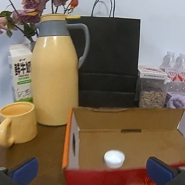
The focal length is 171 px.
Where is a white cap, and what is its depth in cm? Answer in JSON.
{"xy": [114, 158], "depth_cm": 32.7}
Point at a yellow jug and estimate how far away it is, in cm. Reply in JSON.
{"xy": [55, 74], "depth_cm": 42.5}
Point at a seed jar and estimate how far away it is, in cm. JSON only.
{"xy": [153, 92], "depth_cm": 57.8}
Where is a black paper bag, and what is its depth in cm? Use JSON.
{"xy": [110, 62], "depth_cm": 55.7}
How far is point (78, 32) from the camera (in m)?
0.53
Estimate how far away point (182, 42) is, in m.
0.61
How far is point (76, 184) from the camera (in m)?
0.23
